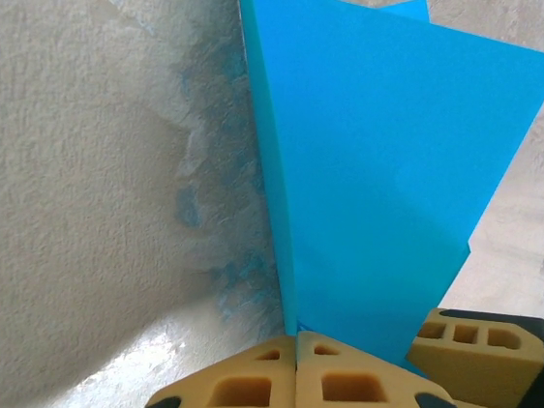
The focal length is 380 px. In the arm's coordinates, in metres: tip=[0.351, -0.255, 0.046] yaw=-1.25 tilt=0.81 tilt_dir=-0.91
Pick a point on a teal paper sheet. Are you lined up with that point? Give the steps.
Teal paper sheet: at (349, 170)
Spot straight below the gripper: (229, 312)
Gap right in the picture ≈ 0.025 m
Gap up in the picture ≈ 0.042 m
Picture right, in the arm's axes = (cos(yaw), sin(yaw)) = (cos(-1.25), sin(-1.25)) = (0.315, -0.949)
Picture up, in the arm's axes = (-sin(yaw), cos(yaw)) = (0.949, 0.315)
Move = gap right * picture right + gap up * picture up = 0.025 * (0.315, -0.949) + 0.042 * (0.949, 0.315) = (0.048, -0.010) m
New position = tip + move = (0.351, -0.255) + (0.048, -0.010) = (0.399, -0.265) m
Length of the move = sqrt(0.048^2 + (-0.010)^2) = 0.049 m
Lined up (within 0.02 m)? 0.049 >= 0.02, so no
